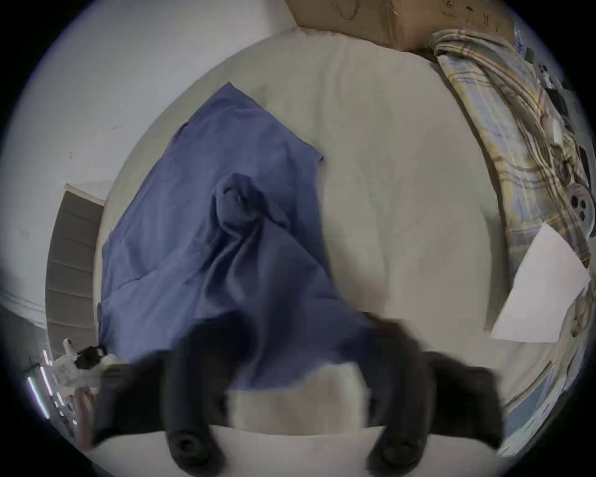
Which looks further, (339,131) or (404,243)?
(339,131)

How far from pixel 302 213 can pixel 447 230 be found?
10.1 cm

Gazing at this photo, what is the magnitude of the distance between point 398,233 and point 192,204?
187mm

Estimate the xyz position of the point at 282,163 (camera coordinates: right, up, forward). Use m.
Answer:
(-0.013, 0.065, 0.142)

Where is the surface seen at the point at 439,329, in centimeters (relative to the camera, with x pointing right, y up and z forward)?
(8.6, -5.5, 7.5)

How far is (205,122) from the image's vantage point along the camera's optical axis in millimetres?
184

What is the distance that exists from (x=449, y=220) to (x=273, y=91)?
252mm

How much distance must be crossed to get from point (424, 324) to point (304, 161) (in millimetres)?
144

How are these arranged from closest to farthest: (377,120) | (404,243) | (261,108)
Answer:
(404,243) < (377,120) < (261,108)

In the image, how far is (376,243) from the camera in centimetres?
10.2

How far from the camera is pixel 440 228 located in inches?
3.51

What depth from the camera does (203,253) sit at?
13.3 cm

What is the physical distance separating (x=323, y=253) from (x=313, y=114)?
137 mm

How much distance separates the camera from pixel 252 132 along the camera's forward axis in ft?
0.535

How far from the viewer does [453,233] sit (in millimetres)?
85

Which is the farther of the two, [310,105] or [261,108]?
[261,108]

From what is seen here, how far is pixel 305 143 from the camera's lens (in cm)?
13.8

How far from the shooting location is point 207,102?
7.52 inches

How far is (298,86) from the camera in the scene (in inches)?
6.69

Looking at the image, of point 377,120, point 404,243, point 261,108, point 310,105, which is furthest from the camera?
point 261,108

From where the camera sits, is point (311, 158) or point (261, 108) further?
point (261, 108)

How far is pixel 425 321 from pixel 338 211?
91 mm

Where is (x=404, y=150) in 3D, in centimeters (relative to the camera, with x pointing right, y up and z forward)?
(8.2, 6.8, 10.8)
